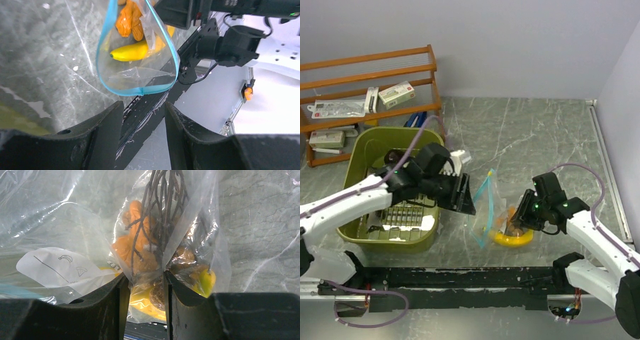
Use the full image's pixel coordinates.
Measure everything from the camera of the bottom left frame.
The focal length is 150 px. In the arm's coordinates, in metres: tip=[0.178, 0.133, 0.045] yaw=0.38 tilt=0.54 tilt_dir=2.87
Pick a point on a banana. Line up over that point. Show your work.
Banana: pixel (207, 282)
Going straight down, the gripper lands at: (148, 271)
Error right in the image: about 0.055 m
Error up in the image: about -0.007 m
Image right, in the arm's axes = (cos(yaw), sin(yaw)) = (cos(0.38), sin(0.38)) = (0.929, 0.371)
Image up, in the arm's axes = (-sin(yaw), cos(yaw)) = (-0.371, 0.929)
Move = error right * image right + error up * image up = 0.055 * (0.929, 0.371) + (-0.007) * (-0.371, 0.929) = (0.054, 0.014) m
New position = tip + move = (0.178, 0.133) + (0.054, 0.014) = (0.232, 0.147) m
Length of the move = sqrt(0.054^2 + 0.014^2) = 0.056 m
Lined up already (within 0.02 m)? 0.056 >= 0.02, so no
